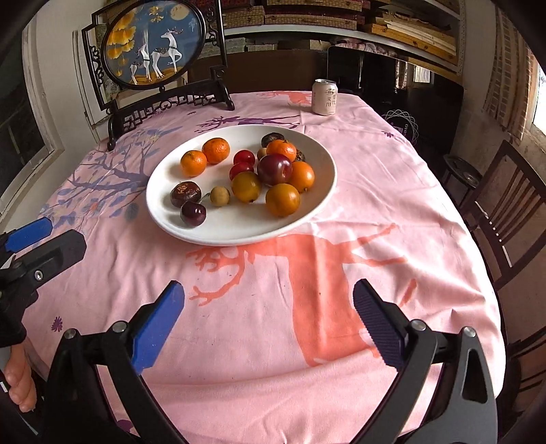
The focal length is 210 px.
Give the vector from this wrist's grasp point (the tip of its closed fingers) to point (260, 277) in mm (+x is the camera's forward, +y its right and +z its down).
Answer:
(67, -11, 15)

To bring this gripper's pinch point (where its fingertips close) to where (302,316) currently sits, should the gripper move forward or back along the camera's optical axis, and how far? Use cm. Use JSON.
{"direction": "forward", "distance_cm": 3.9}

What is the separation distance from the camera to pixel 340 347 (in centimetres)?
14.6

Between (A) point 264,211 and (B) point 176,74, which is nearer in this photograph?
(A) point 264,211

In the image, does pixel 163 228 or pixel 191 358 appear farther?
pixel 163 228

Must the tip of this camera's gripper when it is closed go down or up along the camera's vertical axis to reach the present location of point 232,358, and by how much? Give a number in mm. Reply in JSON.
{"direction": "down", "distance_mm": 75}

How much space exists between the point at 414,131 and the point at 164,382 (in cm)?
149.1

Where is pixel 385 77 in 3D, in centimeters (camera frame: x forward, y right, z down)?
(183.6, 143.3, -181.2)

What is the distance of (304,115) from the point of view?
0.454 meters

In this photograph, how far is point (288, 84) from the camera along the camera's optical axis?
3.296ft

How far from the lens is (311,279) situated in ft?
0.625

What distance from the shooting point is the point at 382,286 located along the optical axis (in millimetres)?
177

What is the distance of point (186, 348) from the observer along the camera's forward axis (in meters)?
0.149

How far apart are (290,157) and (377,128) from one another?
299 millimetres

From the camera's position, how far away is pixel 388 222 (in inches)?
8.96

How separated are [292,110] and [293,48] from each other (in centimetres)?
90.2

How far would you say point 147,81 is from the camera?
1.359ft

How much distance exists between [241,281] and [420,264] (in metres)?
0.191

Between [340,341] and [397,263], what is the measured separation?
0.101m

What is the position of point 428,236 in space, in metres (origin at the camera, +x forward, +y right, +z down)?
(0.208, 0.197, 0.016)

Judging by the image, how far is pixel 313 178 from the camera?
0.249 m

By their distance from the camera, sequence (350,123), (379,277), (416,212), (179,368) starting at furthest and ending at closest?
(350,123)
(416,212)
(379,277)
(179,368)

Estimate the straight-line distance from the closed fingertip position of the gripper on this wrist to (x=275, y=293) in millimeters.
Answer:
62

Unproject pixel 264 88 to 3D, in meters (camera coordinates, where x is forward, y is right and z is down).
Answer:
(1.035, -0.034, -0.780)

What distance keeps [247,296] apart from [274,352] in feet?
0.191

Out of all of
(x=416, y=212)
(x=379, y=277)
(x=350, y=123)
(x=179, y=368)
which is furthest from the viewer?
(x=350, y=123)
